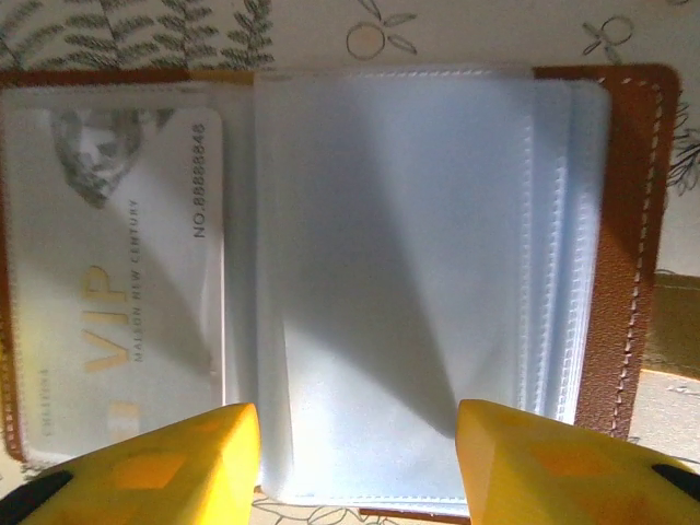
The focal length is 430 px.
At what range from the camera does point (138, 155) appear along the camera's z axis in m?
0.096

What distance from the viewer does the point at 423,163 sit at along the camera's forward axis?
88mm

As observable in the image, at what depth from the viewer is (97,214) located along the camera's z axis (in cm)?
9.9

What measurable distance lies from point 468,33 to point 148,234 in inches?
3.31

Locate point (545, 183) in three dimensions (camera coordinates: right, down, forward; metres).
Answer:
(0.039, -0.016, 0.086)

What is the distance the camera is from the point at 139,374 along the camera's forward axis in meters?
0.102

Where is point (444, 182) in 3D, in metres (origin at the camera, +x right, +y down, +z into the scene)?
(0.019, -0.016, 0.088)

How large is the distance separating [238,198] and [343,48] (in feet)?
0.135

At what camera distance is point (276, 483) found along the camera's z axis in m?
0.101

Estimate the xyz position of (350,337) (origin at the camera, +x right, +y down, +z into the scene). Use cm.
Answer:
(-0.1, 1.6, 9.4)

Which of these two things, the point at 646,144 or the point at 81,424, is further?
the point at 81,424

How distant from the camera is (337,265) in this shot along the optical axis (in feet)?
0.304

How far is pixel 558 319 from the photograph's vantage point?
0.296 feet

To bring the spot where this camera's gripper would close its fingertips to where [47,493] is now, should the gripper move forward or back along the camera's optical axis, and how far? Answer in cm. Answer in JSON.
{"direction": "back", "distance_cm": 3.3}

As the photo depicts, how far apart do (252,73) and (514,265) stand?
2.87 inches

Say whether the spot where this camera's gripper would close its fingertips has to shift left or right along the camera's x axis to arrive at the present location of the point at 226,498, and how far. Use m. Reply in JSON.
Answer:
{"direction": "left", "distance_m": 0.023}

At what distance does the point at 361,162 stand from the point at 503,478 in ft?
0.208

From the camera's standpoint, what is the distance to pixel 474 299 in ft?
0.294

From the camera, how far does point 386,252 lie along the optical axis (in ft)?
0.298

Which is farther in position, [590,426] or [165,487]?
[590,426]

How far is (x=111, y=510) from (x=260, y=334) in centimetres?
4.4

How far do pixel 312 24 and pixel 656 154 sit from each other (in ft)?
0.257

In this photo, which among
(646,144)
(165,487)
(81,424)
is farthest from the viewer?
(81,424)

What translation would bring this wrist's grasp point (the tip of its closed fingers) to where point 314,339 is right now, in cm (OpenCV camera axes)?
(-1.0, -1.8, 0.2)

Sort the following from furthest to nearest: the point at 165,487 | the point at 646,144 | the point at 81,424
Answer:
the point at 81,424, the point at 646,144, the point at 165,487

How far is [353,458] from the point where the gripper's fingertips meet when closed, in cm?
1.0
